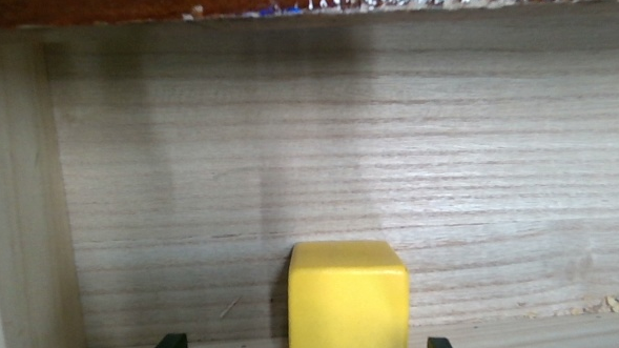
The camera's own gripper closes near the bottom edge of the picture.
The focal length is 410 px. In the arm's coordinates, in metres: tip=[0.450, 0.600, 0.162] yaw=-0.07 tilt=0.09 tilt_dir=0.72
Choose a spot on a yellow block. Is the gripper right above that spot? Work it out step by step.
Yellow block: pixel (348, 286)
Spot straight below the gripper: (311, 340)
Offset right in the picture ~ 0.015 m
Offset up in the picture ~ 0.022 m
Picture right, in the arm's axes = (cos(yaw), sin(yaw)) = (cos(-0.07), sin(-0.07)) = (0.998, -0.070)
Picture up, in the arm's axes = (-sin(yaw), cos(yaw)) = (0.070, 0.998)
Move = offset right * picture right + offset up * picture up = 0.015 * (0.998, -0.070) + 0.022 * (0.070, 0.998) = (0.017, 0.021) m
Goal = tip + move = (0.450, 0.600) + (0.017, 0.021) = (0.467, 0.621) m
Length of the move = sqrt(0.017**2 + 0.021**2) = 0.027 m
Lined up (within 0.02 m)? 0.027 >= 0.02, so no
